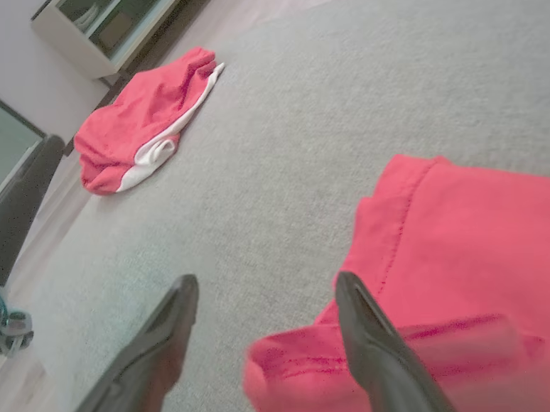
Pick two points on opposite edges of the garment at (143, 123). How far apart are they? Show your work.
Actual size ≈ 20.5 cm
Opposite edges: (82, 178), (215, 60)
Size in the image = √((215 − 82)² + (178 − 60)²) = 178 px
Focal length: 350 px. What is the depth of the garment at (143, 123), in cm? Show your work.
Distance = focal length × actual size / size in the image = 350 × 20.5 / 178 = 40.3 cm
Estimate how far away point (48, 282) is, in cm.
44.0
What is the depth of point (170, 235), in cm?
30.0
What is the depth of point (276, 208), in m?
0.23
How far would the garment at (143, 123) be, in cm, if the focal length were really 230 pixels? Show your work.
Distance = focal length × actual size / size in the image = 230 × 20.5 / 178 = 26.5 cm
